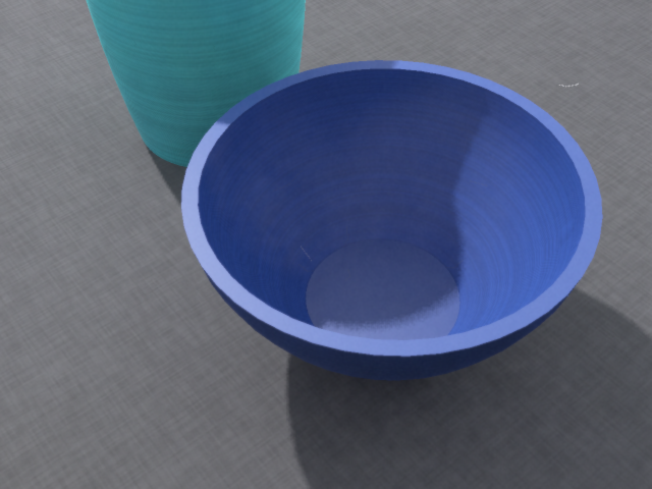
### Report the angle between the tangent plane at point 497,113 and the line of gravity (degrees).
12 deg.

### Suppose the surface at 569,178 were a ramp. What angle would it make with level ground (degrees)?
79 deg.

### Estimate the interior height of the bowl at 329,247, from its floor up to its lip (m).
0.05 m.

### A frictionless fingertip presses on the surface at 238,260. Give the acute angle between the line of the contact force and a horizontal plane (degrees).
30 deg.

